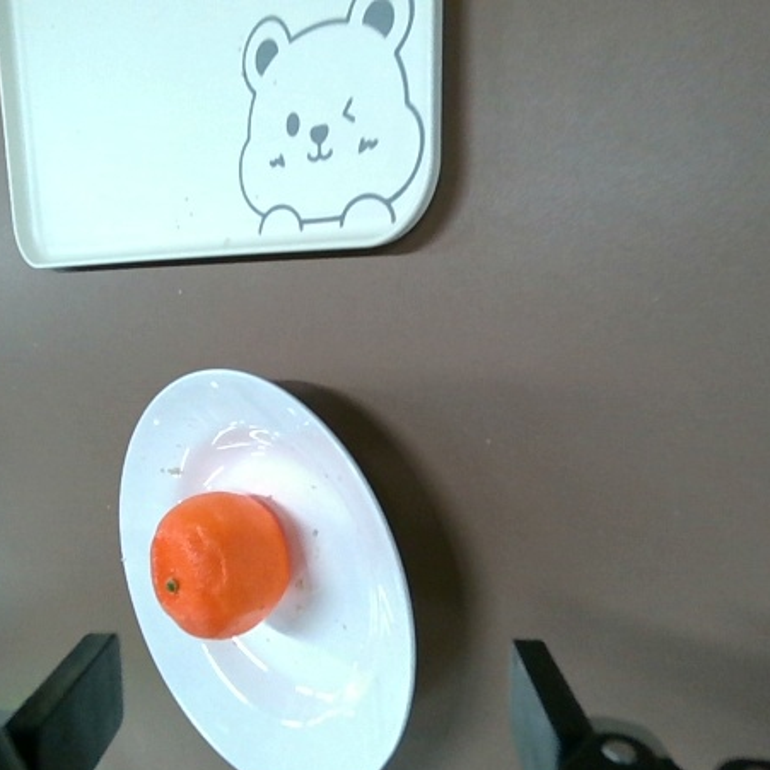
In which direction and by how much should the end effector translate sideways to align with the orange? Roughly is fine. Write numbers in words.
left by fifty-seven millimetres
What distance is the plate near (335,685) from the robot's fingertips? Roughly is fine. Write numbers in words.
one hundred ninety-seven millimetres
